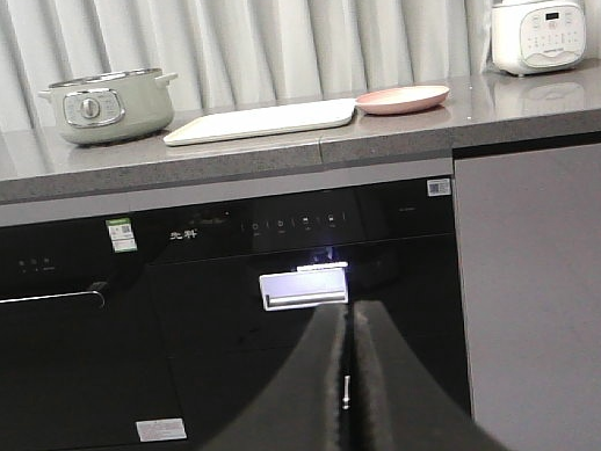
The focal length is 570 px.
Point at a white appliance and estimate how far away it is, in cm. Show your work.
Position in the image: (538, 19)
Edges: (492, 8), (583, 8)
Size in the image = 583 - 492 = 91 px
True size ≈ 20.4 cm
Depth = focal length * true size / size in the image = 570 * 20.4 / 91 = 127.8 cm
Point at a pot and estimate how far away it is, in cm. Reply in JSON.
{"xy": [110, 106], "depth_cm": 119.6}
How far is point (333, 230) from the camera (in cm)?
106.0
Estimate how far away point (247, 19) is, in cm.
153.5
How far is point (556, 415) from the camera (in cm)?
117.2
